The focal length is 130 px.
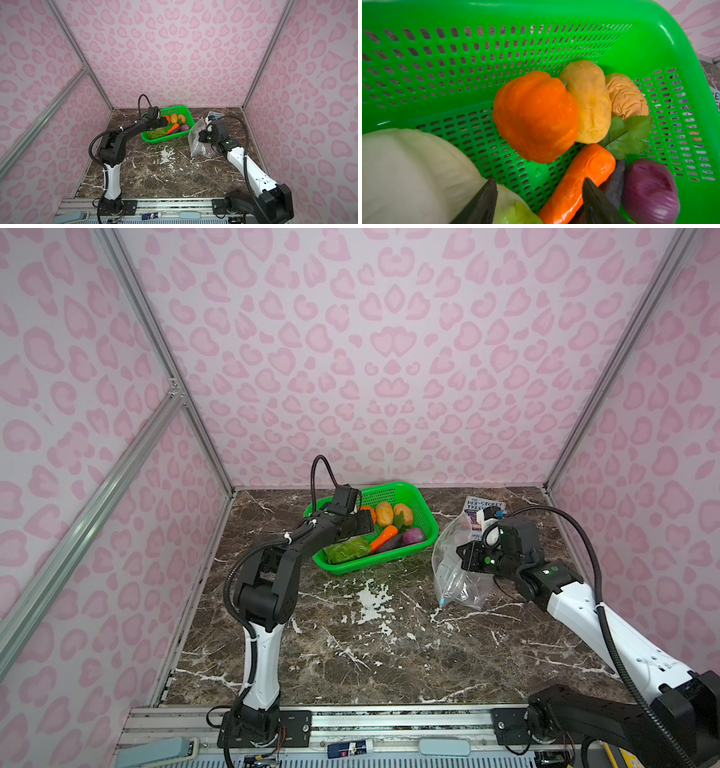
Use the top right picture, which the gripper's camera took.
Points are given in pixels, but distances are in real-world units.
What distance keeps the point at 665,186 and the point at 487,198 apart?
0.644 feet

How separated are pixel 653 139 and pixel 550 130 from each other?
21.1 centimetres

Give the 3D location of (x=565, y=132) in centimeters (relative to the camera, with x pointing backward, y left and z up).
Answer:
(-11.0, -2.0, -1.6)

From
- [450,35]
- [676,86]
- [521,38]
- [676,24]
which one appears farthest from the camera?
[676,86]

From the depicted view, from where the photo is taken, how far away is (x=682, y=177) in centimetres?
19.9

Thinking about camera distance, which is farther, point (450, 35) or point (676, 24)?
point (676, 24)

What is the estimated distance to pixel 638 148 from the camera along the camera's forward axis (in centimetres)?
16.9

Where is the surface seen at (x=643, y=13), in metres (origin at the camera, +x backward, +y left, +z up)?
(-0.146, -0.112, 0.101)

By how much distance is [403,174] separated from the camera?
7.6 cm

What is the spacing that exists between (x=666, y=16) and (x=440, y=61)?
0.24m

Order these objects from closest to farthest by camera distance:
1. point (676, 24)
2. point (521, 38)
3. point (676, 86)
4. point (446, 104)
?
point (521, 38)
point (446, 104)
point (676, 24)
point (676, 86)

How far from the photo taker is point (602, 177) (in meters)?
0.16

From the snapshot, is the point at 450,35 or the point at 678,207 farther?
the point at 678,207

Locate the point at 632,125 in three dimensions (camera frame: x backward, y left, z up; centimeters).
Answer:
(-16.7, -11.4, -1.6)

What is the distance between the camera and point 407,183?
0.247 feet

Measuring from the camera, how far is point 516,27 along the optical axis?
102mm

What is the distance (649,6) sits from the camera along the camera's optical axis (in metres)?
0.14

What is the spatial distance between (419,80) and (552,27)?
0.387ft

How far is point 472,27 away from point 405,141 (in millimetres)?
85

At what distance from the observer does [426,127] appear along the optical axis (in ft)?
0.45

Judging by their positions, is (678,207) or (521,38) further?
(678,207)

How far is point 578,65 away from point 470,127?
141mm

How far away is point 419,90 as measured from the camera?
0.11 meters
